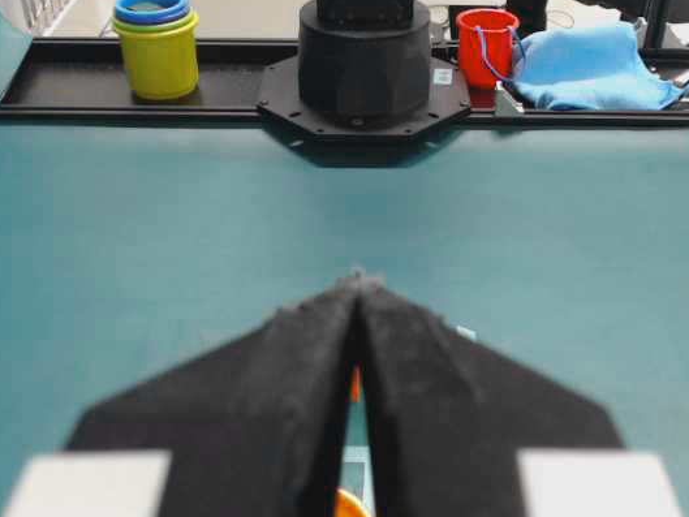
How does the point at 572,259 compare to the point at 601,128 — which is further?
the point at 601,128

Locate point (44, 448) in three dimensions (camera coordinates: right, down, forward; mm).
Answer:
(-161, 102, 445)

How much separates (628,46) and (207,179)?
1.553ft

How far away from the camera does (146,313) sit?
0.550m

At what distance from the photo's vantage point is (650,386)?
48.8 centimetres

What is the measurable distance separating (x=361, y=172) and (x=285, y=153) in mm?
80

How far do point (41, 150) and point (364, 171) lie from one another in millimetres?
298

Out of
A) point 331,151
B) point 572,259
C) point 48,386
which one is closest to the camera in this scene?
point 48,386

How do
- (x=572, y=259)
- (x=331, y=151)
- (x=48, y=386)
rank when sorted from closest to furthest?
(x=48, y=386) < (x=572, y=259) < (x=331, y=151)

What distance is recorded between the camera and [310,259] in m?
0.607

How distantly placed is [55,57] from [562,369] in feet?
2.366

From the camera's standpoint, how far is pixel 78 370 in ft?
1.641

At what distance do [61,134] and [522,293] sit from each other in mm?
475

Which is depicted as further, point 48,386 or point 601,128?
point 601,128

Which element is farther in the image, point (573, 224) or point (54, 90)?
point (54, 90)

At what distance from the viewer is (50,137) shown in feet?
2.590

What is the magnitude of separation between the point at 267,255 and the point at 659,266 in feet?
0.936

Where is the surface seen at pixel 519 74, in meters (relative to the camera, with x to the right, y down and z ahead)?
(0.185, -0.195, 0.880)

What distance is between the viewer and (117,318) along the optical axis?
54.6cm

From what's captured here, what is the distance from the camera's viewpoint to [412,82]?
75.9 cm

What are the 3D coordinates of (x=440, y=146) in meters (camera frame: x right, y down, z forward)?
(0.090, -0.104, 0.773)

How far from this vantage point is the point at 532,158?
2.462ft

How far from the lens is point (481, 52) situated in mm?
869
